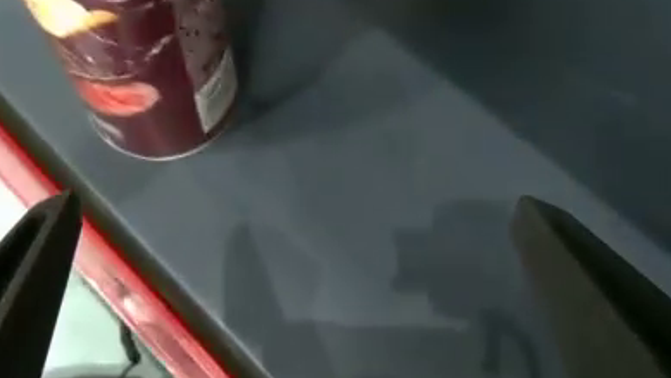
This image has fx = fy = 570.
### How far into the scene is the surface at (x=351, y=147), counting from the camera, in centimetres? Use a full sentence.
The surface at (x=351, y=147) has a depth from the camera of 24.5 centimetres.

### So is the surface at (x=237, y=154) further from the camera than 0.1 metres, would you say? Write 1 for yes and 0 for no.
1

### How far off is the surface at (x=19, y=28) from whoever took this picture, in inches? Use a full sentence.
The surface at (x=19, y=28) has a depth from the camera of 10.4 inches.

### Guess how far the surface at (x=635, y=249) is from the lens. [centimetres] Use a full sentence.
The z-distance from the camera to the surface at (x=635, y=249) is 23.5 centimetres.

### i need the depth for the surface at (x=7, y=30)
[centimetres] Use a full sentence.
The surface at (x=7, y=30) appears at a camera distance of 26.3 centimetres.

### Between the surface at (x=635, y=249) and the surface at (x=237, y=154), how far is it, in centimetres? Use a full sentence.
A straight line from the surface at (x=237, y=154) to the surface at (x=635, y=249) would be 16.3 centimetres long.

